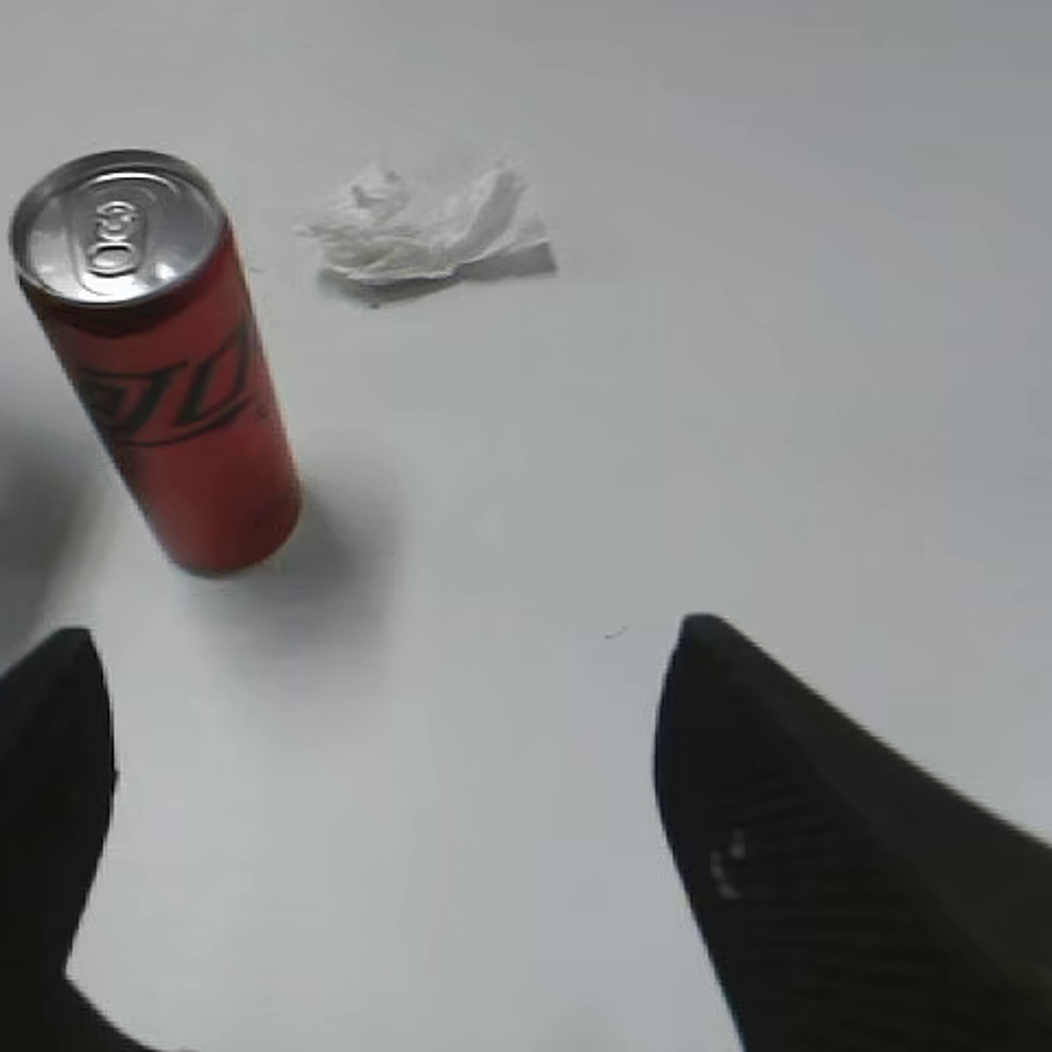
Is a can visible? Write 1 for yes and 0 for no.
1
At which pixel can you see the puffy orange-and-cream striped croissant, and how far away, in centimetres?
no puffy orange-and-cream striped croissant in view
